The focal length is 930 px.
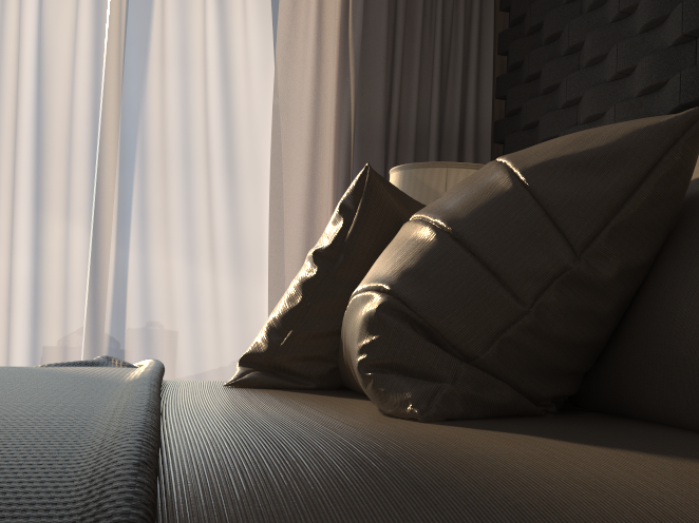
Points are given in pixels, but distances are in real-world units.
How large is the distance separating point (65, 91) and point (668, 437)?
3085 mm

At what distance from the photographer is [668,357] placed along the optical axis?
1059 mm

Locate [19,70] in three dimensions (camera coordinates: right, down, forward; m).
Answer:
(-1.20, -0.70, 3.62)

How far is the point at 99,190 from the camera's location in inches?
143

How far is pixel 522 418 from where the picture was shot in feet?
3.79

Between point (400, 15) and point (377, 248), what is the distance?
2.74m

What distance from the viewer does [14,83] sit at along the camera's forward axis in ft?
11.6

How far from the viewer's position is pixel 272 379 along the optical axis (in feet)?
5.30

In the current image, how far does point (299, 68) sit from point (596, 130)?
2.85 m

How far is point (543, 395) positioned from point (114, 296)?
106 inches

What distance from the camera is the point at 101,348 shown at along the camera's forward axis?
3.59 metres

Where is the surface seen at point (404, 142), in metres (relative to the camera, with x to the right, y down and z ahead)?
(0.24, -0.52, 4.05)

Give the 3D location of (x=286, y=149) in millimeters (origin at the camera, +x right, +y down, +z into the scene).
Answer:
(-251, -459, 3873)

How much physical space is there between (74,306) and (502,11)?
2185 millimetres

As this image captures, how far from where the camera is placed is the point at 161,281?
12.1 ft

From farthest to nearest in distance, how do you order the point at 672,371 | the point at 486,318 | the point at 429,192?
the point at 429,192 → the point at 486,318 → the point at 672,371

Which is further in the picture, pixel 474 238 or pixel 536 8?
pixel 536 8

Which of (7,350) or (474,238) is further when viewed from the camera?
(7,350)

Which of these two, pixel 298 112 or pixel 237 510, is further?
pixel 298 112

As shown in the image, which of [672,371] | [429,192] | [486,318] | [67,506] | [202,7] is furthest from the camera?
[202,7]

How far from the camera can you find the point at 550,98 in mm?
3524

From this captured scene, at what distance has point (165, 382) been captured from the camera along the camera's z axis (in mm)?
1717

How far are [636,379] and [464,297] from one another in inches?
9.5
